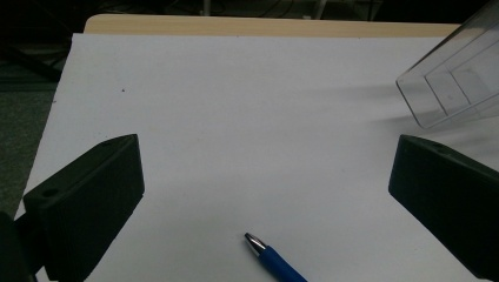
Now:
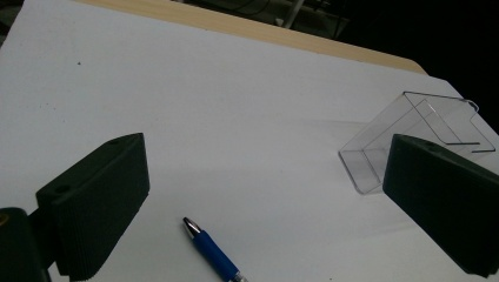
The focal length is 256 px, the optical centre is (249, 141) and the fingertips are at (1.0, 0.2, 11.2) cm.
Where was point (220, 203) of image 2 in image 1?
[281, 214]
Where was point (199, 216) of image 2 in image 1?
[261, 230]
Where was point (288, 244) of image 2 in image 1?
[367, 254]
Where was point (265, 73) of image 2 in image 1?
[305, 68]
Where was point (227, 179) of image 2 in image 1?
[284, 185]
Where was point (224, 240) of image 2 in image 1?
[293, 255]
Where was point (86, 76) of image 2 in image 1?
[131, 101]
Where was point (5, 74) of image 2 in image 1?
[62, 111]
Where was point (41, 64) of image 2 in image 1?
[91, 96]
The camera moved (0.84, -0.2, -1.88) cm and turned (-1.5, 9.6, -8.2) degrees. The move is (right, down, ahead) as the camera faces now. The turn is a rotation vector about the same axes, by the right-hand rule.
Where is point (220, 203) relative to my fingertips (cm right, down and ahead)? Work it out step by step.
Match in image 1: (281, 214)
Lens distortion: small
With the camera's turn undone = (281, 214) rotated by (1.5, -9.6, 8.2) degrees = (228, 207)
Shift in x = 228 − 220 = 8 px, too small to triangulate
Estimated depth ≈ 22.0 cm
Right of the camera = (x − centre x) × depth / focal length = (220 − 249) × 22.0 / 256 = -2.5 cm
Down from the camera = (y − centre y) × depth / focal length = (203 − 141) × 22.0 / 256 = 5.3 cm
From the fingertips = (right, down, depth) − fingertips = (-2.5, 5.3, 22.0) − (1.0, 0.2, 11.2) = (-3.5, 5.1, 10.8) cm
Would the fingertips close on that exact spot? no
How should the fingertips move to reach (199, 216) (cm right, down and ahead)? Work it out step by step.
Match in image 1: (261, 230)
Lens distortion: small
With the camera's turn undone = (261, 230) rotated by (1.5, -9.6, 8.2) degrees = (206, 221)
Shift in x = 206 − 199 = 7 px, too small to triangulate
Estimated depth ≈ 20.7 cm
Right of the camera = (x − centre x) × depth / focal length = (199 − 249) × 20.7 / 256 = -4.0 cm
Down from the camera = (y − centre y) × depth / focal length = (216 − 141) × 20.7 / 256 = 6.1 cm
From the fingertips = (right, down, depth) − fingertips = (-4.0, 6.1, 20.7) − (1.0, 0.2, 11.2) = (-5.0, 5.9, 9.5) cm
Would the fingertips close on that exact spot? no
